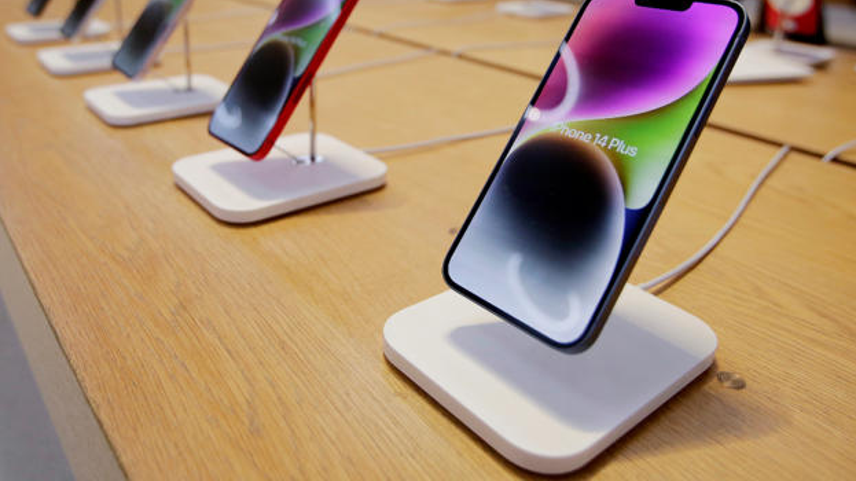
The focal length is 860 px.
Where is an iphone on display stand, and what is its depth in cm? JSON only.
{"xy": [577, 241], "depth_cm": 35.7}
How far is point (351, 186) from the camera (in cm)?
55.4
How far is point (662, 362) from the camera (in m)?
0.370
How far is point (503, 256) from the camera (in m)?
0.377
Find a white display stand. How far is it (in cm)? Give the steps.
Pixel: (544, 377)
Opposite edges: (385, 355), (706, 368)
Apparent size = √((706 − 385)² + (368 − 355)²) = 321 px
Actual size ≈ 13.6 cm
Distance from the camera = focal length × actual size ÷ apparent size = 860 × 13.6 ÷ 321 = 36.4 cm
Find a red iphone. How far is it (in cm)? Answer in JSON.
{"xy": [291, 50], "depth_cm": 53.7}
